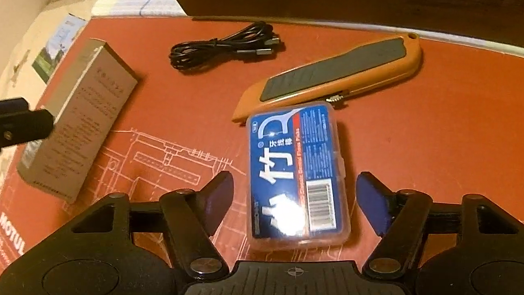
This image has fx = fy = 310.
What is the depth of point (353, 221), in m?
0.17
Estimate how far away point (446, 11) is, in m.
0.20
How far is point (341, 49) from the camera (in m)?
0.24
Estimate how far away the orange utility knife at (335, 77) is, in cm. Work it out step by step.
True size ~ 14.0 cm
Edges: (233, 114), (420, 48)
Size in the image = sqrt((420 - 233)**2 + (114 - 48)**2) = 198 px
Distance from the camera = focal length * true size / size in the image = 310 * 14.0 / 198 = 21.9 cm
